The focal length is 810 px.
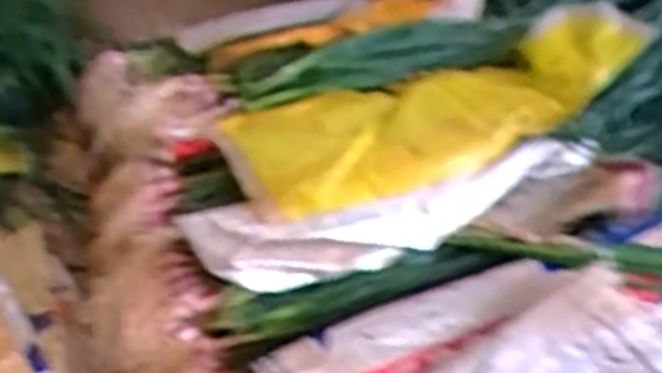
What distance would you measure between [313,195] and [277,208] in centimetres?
4.2

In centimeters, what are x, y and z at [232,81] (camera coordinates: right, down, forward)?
(-13.9, -14.7, 113.9)

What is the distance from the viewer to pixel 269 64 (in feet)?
3.688

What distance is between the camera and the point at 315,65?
1077 mm

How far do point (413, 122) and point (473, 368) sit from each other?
1.092ft

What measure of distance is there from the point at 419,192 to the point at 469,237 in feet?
0.246

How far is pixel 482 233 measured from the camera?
87.5 centimetres

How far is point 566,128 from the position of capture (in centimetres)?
107.9

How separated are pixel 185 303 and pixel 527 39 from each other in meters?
0.589

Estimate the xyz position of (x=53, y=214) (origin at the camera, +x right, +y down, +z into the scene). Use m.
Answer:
(-0.427, 0.044, 1.233)

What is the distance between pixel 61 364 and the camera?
0.957 metres

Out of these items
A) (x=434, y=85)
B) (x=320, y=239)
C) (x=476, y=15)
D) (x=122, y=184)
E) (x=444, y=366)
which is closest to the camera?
(x=444, y=366)

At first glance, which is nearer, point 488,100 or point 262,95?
point 488,100

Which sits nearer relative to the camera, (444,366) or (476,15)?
(444,366)

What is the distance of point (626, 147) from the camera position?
119.9cm

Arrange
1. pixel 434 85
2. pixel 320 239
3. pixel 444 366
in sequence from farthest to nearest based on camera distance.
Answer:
pixel 434 85 > pixel 320 239 > pixel 444 366

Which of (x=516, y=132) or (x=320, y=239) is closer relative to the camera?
(x=320, y=239)

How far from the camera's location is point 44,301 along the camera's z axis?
105.6 cm

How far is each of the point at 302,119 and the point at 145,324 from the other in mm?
313

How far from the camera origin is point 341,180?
2.918 feet

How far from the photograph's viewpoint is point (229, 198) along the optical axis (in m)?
1.025

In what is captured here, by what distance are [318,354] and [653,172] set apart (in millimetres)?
486

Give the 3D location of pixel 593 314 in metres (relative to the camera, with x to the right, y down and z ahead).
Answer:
(0.219, 0.107, 0.697)
